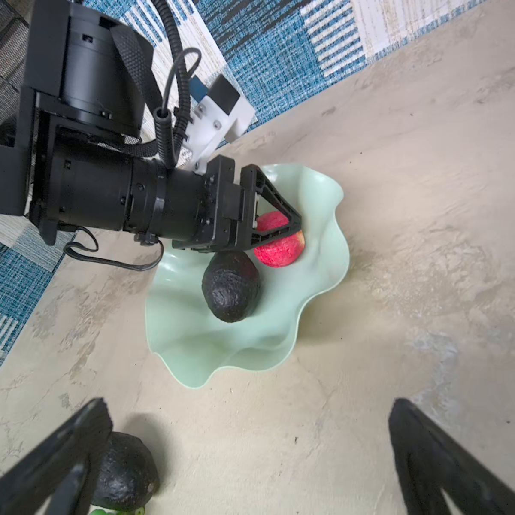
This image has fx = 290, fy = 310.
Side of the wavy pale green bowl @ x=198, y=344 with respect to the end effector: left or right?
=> left
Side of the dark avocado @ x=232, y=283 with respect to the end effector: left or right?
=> left
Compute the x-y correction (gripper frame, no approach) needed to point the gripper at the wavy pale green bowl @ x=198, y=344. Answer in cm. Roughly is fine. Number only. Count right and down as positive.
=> (-5, 11)
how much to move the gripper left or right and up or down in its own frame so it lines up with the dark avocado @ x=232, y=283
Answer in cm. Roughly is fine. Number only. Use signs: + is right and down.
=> (-1, 6)
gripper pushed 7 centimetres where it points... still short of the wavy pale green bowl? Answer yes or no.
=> Yes.
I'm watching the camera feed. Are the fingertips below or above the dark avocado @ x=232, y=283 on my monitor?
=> Below.
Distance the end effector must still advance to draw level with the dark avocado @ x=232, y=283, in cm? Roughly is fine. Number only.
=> 17
